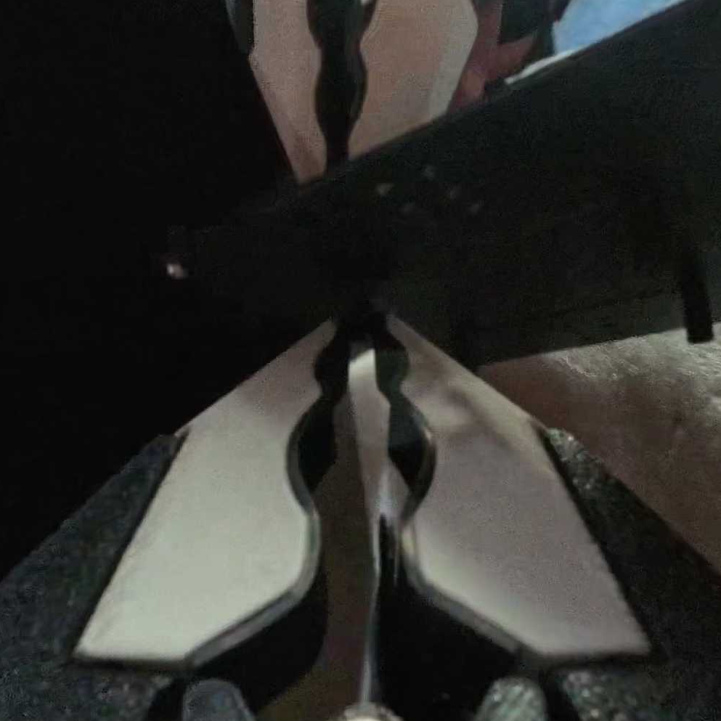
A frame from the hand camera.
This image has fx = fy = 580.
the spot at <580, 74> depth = 8 cm
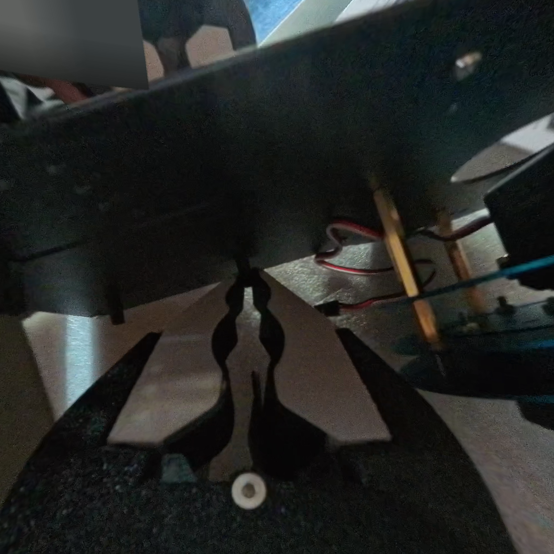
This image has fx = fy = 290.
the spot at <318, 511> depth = 5 cm
